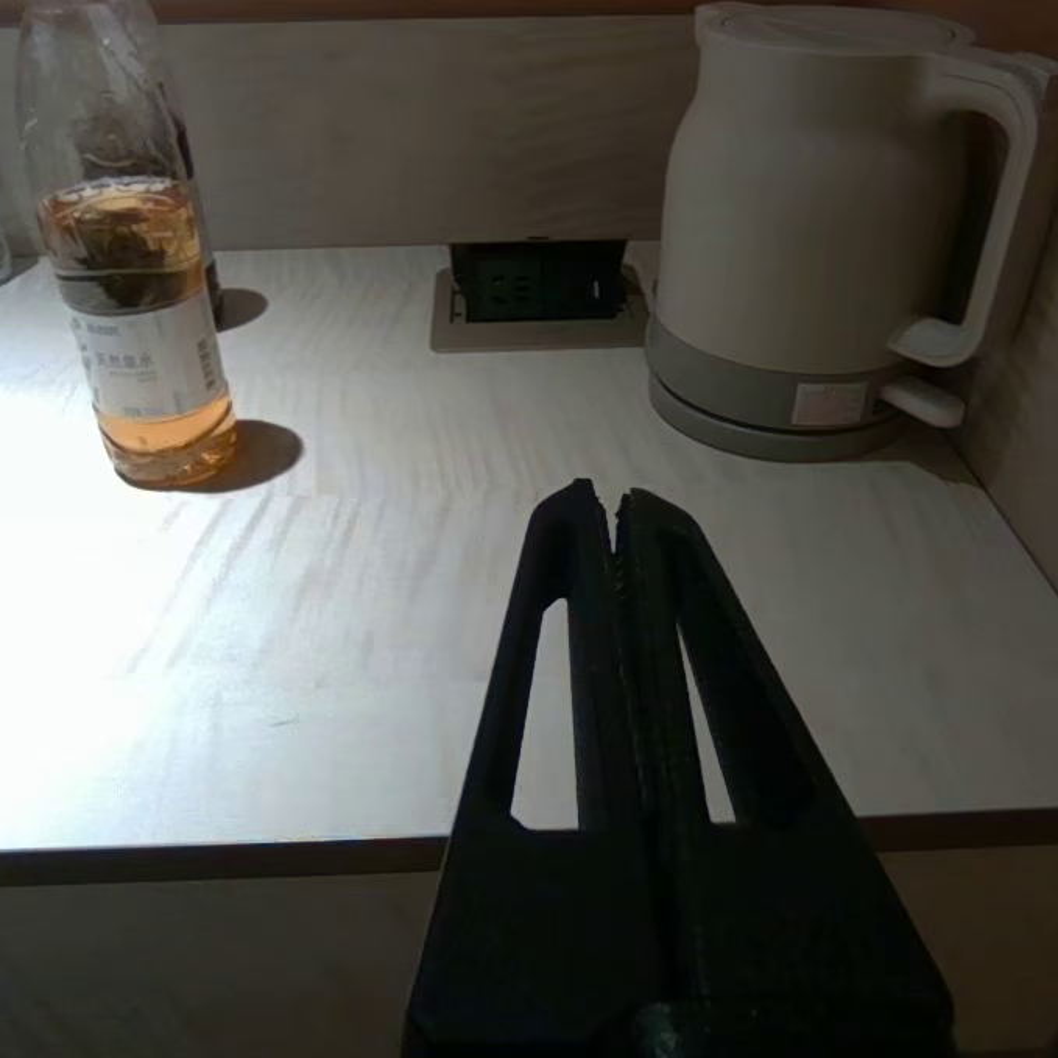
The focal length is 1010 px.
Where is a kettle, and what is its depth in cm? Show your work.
Pixel: (817, 161)
Edge pixels: (664, 203), (1030, 271)
Apparent span = sqrt((1030 - 664)**2 + (271 - 203)**2) = 372 px
True span ~ 16.7 cm
Depth = focal length * true span / apparent span = 1010 * 16.7 / 372 = 45.3 cm
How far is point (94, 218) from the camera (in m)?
0.41
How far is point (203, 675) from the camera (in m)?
0.39
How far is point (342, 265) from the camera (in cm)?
70.9
